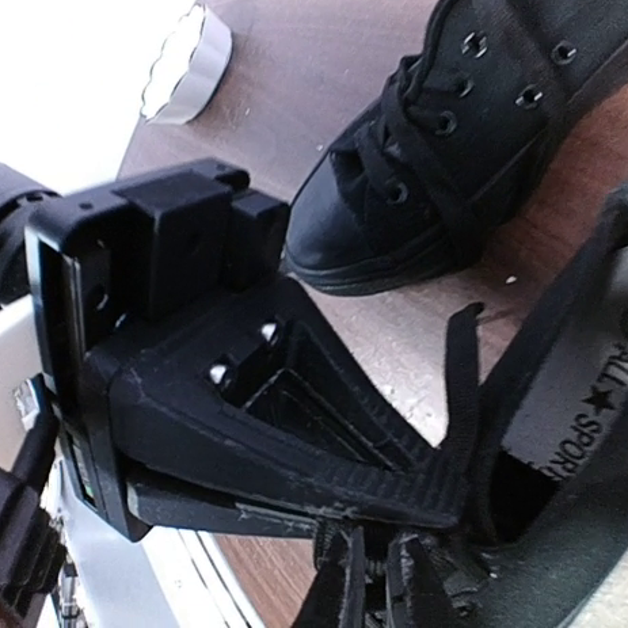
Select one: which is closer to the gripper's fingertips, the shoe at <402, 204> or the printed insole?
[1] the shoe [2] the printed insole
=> 2
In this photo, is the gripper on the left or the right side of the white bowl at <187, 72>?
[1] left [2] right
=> 2
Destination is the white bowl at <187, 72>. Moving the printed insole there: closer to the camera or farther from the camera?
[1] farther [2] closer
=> 1
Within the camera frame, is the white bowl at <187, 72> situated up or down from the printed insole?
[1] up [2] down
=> 1
